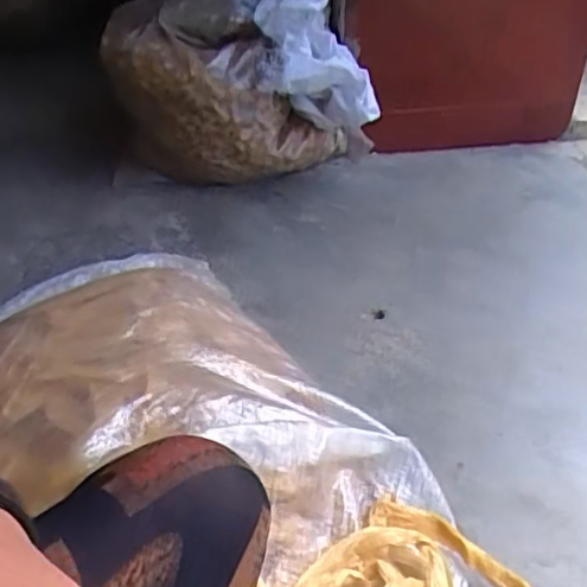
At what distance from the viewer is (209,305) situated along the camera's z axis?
933 mm

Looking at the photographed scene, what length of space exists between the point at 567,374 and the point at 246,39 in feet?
2.645

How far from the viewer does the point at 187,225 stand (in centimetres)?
129.2

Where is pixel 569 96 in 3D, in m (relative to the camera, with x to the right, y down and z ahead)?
(0.657, -0.468, 1.674)

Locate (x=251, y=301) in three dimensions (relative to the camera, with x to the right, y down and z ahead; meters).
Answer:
(-0.066, 0.013, 1.120)

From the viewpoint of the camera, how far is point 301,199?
1360 millimetres

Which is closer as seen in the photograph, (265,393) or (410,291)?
(265,393)

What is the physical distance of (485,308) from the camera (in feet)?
3.608

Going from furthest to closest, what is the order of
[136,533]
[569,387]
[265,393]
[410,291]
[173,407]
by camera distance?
[410,291] → [569,387] → [265,393] → [173,407] → [136,533]

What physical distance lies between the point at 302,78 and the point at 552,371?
0.687m

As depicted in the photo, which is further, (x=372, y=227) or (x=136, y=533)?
(x=372, y=227)

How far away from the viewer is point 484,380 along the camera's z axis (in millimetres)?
990

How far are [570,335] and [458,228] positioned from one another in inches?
10.82

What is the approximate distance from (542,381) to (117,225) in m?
0.810

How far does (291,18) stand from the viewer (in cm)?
127.4

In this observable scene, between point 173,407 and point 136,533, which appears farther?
point 173,407

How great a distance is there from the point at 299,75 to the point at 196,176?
0.290 m

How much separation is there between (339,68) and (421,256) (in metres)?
0.377

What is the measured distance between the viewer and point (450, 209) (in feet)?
4.210

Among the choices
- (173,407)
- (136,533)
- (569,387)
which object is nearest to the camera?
(136,533)

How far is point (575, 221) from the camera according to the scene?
1303 millimetres

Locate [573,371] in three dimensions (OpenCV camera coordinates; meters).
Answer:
(0.393, 0.110, 0.999)

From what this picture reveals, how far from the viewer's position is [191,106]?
50.90 inches
